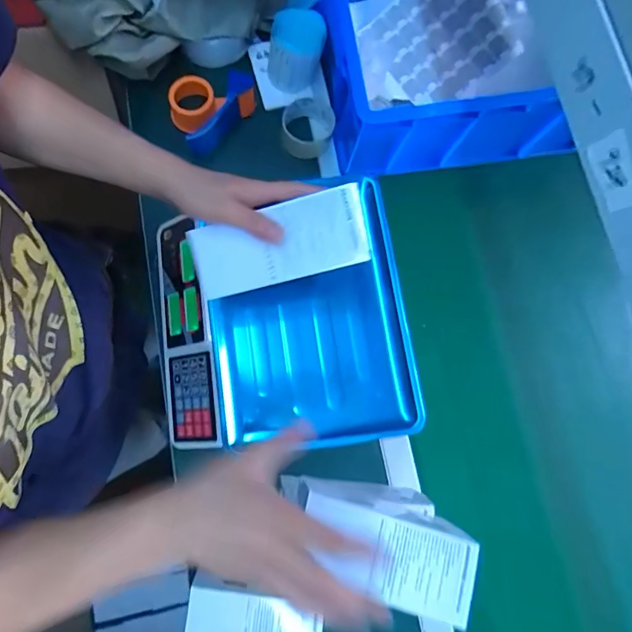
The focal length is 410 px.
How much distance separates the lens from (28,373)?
0.911 ft

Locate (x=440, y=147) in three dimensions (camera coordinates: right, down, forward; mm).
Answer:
(180, -256, 641)

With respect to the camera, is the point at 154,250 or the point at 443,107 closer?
the point at 443,107

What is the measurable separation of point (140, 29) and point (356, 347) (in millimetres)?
591

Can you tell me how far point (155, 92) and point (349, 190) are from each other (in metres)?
0.52

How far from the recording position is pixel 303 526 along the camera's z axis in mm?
303

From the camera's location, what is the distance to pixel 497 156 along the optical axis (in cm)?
72.0

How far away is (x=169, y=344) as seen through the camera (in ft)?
1.85

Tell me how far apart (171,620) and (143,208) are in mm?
1063

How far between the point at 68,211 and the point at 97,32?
270 millimetres

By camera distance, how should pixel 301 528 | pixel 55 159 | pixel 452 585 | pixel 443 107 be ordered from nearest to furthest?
pixel 301 528 < pixel 55 159 < pixel 452 585 < pixel 443 107

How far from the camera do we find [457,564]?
401 mm

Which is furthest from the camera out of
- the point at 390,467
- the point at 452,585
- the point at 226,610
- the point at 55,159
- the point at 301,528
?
the point at 390,467

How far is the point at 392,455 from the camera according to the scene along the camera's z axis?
0.60m

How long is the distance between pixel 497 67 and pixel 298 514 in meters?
0.71

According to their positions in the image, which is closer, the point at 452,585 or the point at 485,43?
the point at 452,585

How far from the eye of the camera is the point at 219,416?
525 mm

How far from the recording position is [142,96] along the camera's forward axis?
67.4 cm

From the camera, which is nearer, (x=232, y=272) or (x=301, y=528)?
(x=301, y=528)

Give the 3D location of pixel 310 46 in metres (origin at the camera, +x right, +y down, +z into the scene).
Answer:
(-0.014, -0.425, 0.636)

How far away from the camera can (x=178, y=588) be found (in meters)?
1.05

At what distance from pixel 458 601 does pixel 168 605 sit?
97.2 cm

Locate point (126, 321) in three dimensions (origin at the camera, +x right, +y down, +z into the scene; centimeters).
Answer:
(-32.1, 0.8, 64.8)
